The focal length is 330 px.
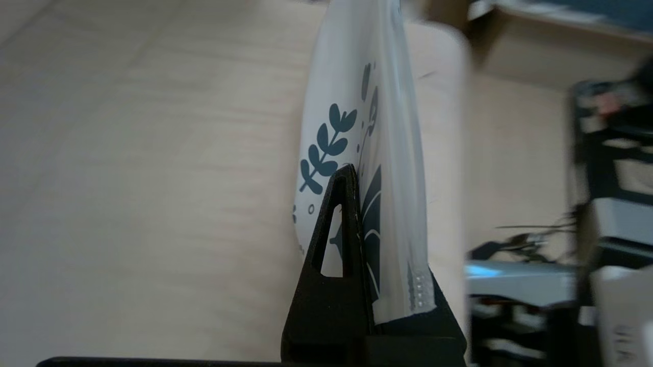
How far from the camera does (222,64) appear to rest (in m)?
0.255

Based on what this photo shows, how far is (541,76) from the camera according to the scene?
4.605 ft

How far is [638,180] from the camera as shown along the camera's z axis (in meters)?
0.419

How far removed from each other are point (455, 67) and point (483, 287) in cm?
58.5

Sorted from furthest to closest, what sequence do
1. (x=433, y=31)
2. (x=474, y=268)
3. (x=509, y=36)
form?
(x=509, y=36) > (x=474, y=268) > (x=433, y=31)

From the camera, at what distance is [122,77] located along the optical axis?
24.3 cm

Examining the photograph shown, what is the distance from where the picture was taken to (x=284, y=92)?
0.798 feet

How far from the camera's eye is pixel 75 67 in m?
0.246

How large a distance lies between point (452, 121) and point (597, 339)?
11.53 inches

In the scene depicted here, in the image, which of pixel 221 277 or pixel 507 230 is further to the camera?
pixel 507 230

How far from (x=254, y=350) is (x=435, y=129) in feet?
0.598

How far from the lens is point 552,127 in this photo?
1.352 meters

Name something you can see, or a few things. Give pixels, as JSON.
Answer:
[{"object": "bag", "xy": [357, 101]}]

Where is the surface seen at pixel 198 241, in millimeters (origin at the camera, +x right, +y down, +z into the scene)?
(-71, 29, 182)

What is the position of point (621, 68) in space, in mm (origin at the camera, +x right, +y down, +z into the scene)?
(1159, -474, 1289)

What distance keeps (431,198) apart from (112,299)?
18.5 cm

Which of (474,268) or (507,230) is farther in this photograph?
(507,230)

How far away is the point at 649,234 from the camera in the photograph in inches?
14.62
